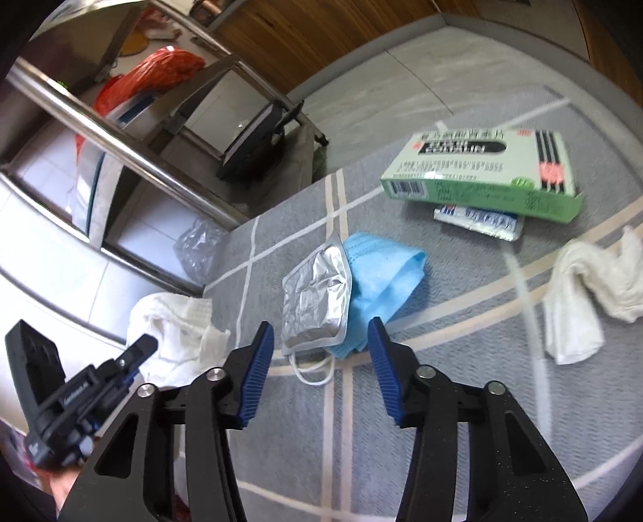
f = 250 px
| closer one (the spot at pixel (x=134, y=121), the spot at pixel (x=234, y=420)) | the spot at pixel (x=234, y=420) |
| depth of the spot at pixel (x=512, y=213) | 0.109m |
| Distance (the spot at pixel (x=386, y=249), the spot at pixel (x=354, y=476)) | 0.142m |
